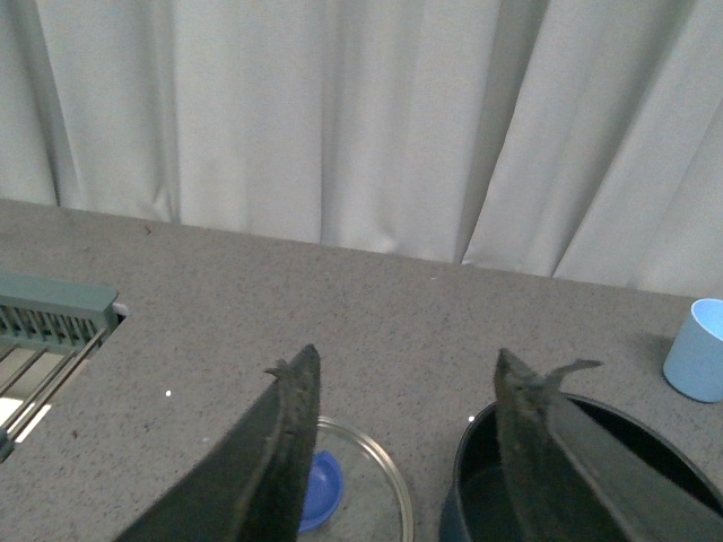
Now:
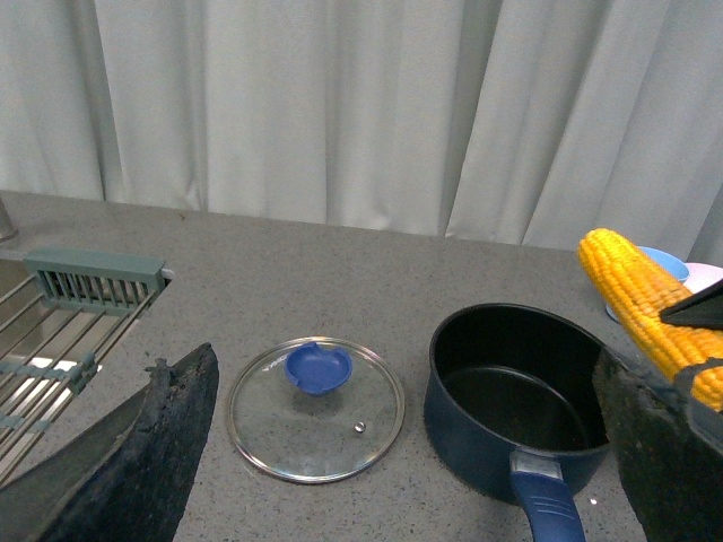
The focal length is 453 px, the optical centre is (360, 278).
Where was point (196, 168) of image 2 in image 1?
[165, 172]
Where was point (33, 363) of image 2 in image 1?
out of view
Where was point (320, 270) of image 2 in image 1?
[309, 309]
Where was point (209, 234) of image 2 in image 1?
[178, 254]
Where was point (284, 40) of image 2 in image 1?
[270, 17]
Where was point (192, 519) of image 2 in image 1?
out of view
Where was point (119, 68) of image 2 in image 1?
[63, 47]
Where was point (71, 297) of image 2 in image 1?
[4, 329]
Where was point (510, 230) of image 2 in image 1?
[541, 259]
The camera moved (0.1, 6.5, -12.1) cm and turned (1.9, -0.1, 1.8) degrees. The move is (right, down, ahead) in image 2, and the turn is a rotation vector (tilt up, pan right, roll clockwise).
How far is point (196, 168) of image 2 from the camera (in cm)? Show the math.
In image 1: (165, 172)
Lens distortion: small
Corrected for the turn = (165, 172) rotated by (-1.9, 0.1, -1.8) degrees = (164, 194)
Parallax in x = 164 − 196 = -32 px
Pixels from centre = 164 − 360 = -196 px
Depth = (focal length × move right − pixels from centre × move ahead) ÷ parallax = (453 × 0.1 − (-196) × (-12.1)) ÷ (-32) = (45.3 − 2371.6) ÷ (-32) = -2326.3 ÷ (-32) = 72.7 cm
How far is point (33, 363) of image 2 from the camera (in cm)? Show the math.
In image 1: out of view, so can't triangulate
Estimated depth ≈ 53.6 cm
